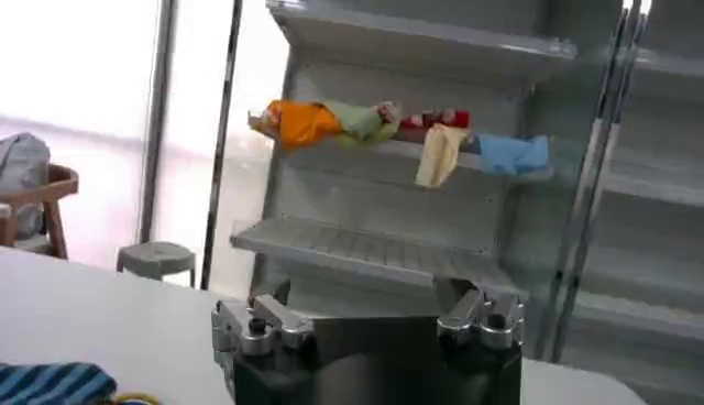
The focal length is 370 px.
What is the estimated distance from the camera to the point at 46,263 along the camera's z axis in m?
0.553

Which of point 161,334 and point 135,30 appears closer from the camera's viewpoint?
point 161,334

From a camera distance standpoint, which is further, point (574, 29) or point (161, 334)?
point (574, 29)

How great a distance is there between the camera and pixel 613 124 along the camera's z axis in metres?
0.859

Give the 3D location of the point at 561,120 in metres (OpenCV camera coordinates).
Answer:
(0.597, -0.258, 1.051)

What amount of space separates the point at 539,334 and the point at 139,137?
6.128ft

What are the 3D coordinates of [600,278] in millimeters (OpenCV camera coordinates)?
(890, 253, 1318)

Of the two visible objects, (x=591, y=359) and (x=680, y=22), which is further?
(x=591, y=359)

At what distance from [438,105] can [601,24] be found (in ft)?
1.845

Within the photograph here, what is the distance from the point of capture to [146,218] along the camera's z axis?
70.10 inches

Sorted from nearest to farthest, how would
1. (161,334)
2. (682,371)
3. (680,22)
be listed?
(161,334)
(680,22)
(682,371)

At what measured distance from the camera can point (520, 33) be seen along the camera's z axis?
1.319m

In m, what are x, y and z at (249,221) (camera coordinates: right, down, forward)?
(-0.406, 0.046, 1.381)

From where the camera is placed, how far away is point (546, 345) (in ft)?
3.127

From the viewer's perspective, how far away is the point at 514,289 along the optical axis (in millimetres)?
1085

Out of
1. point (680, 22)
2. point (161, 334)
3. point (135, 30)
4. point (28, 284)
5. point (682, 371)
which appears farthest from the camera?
point (135, 30)

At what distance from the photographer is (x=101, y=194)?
5.977 feet

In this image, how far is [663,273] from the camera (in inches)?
52.29

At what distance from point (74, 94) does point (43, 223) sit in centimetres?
73.5

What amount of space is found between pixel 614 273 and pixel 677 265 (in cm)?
23.0

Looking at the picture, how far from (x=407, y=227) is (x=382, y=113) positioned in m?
0.569

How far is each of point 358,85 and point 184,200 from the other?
39.71 inches

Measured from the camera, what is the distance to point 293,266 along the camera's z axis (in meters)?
1.465
